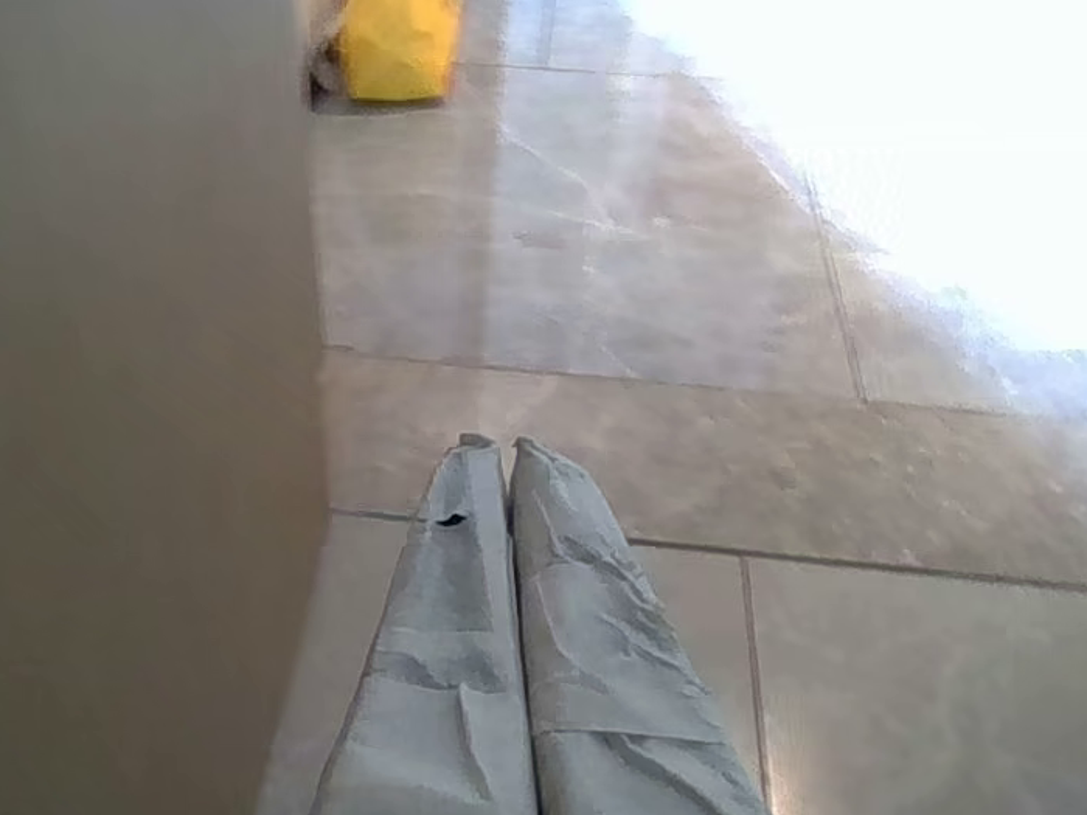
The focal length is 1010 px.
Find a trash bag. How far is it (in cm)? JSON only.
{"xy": [402, 14], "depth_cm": 152.8}
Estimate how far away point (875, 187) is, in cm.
147.2
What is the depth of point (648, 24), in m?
1.881
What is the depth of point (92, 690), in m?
0.451
